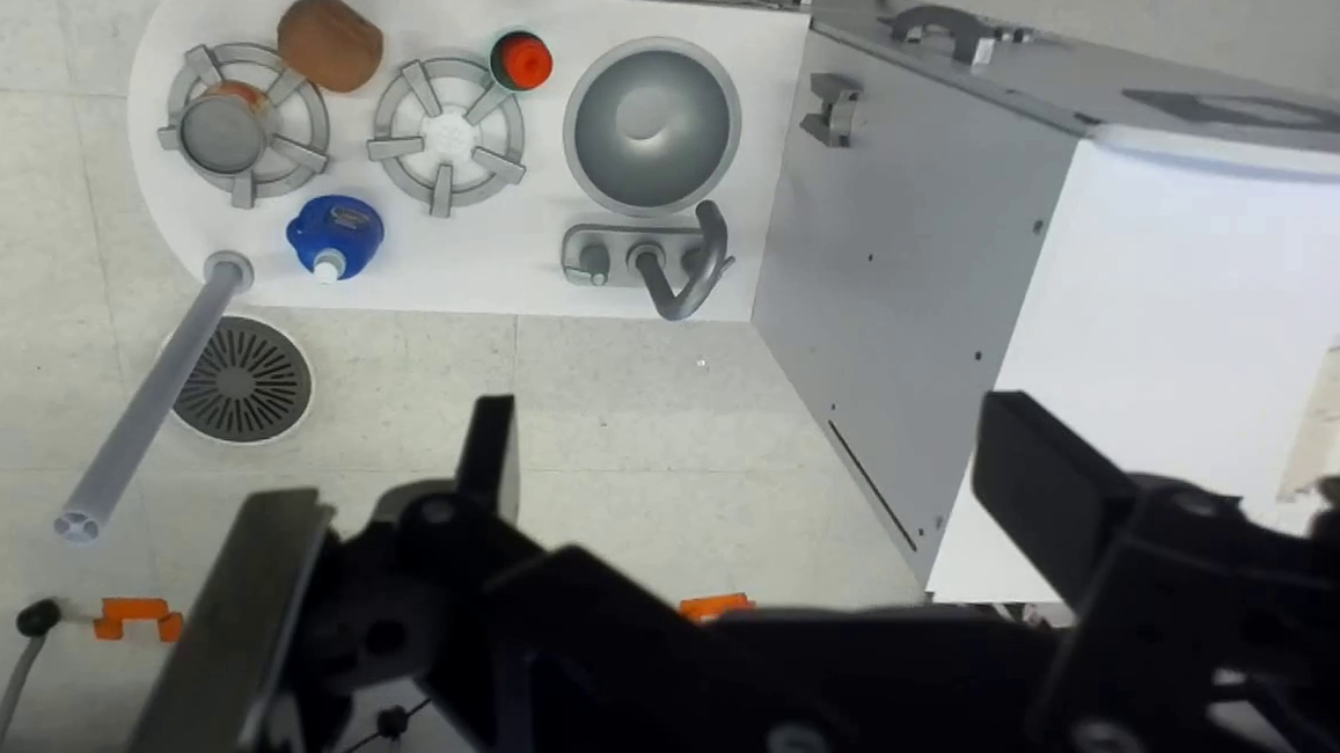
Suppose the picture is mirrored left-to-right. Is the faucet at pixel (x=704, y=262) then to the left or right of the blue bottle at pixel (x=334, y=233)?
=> left
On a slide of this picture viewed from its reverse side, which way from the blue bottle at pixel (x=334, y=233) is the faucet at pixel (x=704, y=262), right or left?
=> left
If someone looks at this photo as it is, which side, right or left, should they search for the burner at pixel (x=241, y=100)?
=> left
